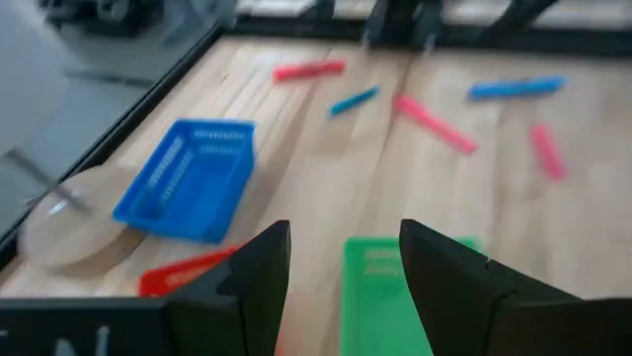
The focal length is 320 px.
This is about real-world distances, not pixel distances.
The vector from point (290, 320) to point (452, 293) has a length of 26 cm.
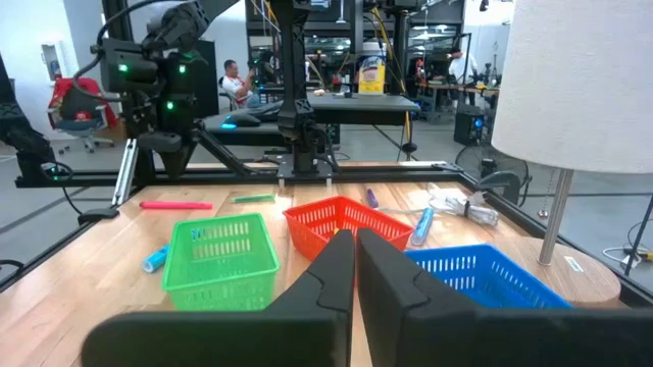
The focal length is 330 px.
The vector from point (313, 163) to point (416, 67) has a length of 459 cm.
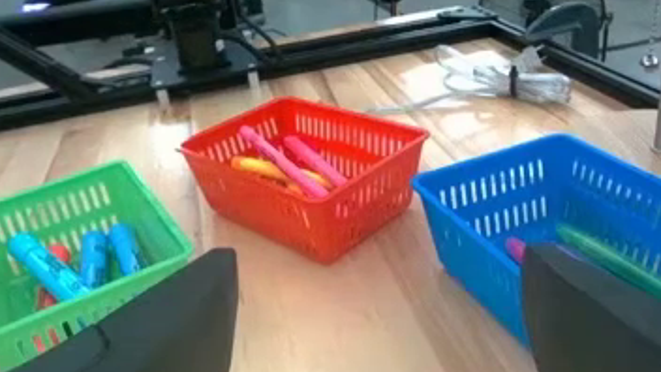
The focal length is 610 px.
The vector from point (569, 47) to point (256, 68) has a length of 35 cm.
